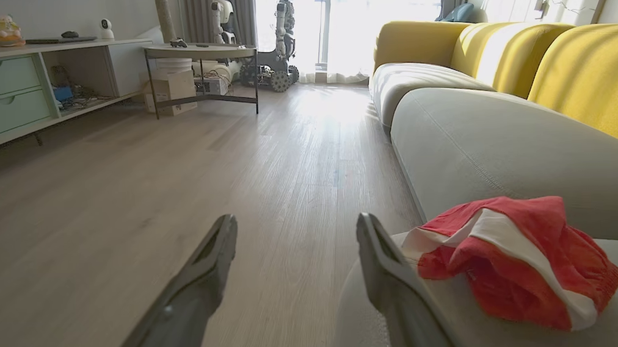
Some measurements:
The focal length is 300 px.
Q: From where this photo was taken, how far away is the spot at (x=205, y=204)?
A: The depth of the spot at (x=205, y=204) is 3.7ft.
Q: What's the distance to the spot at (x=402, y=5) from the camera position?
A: From the lens, the spot at (x=402, y=5) is about 10.8ft away.
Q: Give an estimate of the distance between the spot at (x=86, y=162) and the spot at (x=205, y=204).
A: The straight-line distance between the spot at (x=86, y=162) and the spot at (x=205, y=204) is 2.6ft.
